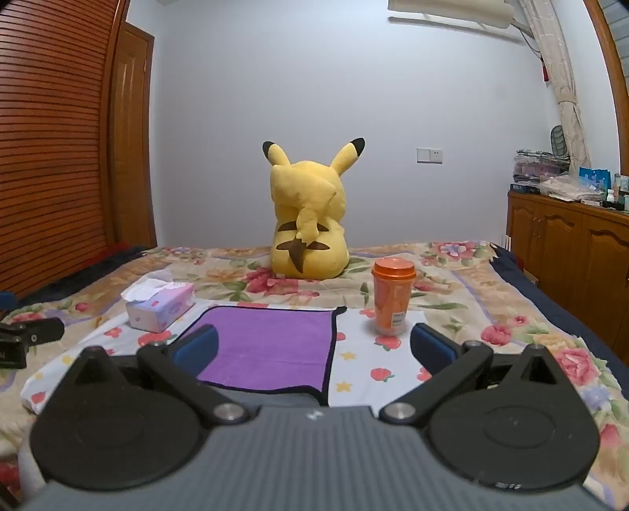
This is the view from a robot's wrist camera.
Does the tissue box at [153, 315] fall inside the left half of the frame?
Yes

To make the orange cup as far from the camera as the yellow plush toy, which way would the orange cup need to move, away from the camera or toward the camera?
Away from the camera

